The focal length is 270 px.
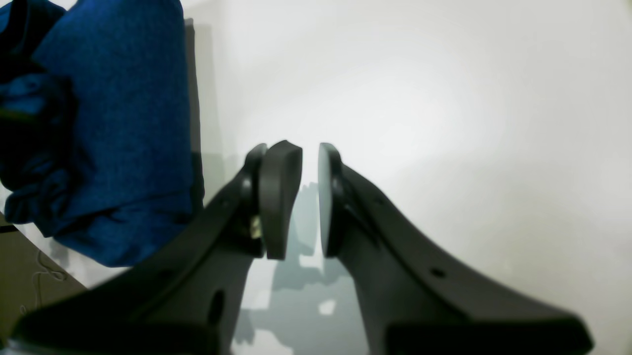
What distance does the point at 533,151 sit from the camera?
0.142m

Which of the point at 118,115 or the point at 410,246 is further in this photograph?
the point at 118,115

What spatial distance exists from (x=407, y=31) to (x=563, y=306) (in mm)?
172

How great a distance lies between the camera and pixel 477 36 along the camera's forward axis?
14.8 cm

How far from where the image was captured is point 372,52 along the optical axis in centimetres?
16.2

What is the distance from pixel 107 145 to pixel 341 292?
0.159m

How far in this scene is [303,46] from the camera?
0.565 feet

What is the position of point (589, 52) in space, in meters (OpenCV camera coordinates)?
(0.140, -0.064, 0.136)

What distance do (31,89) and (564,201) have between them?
282mm

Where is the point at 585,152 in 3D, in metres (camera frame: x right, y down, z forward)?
(0.138, -0.013, 0.136)

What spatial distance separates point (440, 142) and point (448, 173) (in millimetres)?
18

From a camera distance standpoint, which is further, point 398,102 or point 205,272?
point 398,102

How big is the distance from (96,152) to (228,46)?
0.343 feet

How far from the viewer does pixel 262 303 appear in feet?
0.589

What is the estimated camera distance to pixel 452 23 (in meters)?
0.151

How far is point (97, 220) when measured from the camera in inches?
6.14

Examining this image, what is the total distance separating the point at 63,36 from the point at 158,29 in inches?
2.03

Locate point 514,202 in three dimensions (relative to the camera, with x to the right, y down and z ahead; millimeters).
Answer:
(107, 13, 144)

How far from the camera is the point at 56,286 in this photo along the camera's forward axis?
1.182 meters

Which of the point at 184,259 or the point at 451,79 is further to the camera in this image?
the point at 451,79

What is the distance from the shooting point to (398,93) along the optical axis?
158 mm
